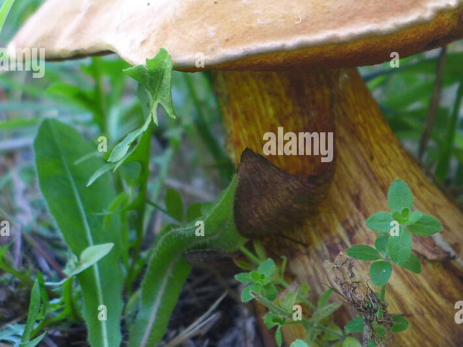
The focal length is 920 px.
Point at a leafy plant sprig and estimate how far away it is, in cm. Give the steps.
Pixel: (394, 236)
Opposite edges: (374, 284), (411, 190)
Size in pixels = sqrt((411 - 374)^2 + (284 - 190)^2) = 101 px
Actual size: about 2.2 cm
Depth = focal length * actual size / size in pixels = 920 * 2.2 / 101 = 20.0 cm
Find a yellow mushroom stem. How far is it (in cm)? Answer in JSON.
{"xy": [356, 203], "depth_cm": 22.0}
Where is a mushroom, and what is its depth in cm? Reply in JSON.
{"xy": [304, 76], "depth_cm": 21.6}
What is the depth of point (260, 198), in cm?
21.2
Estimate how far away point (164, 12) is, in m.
0.188
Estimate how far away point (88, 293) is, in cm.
23.0
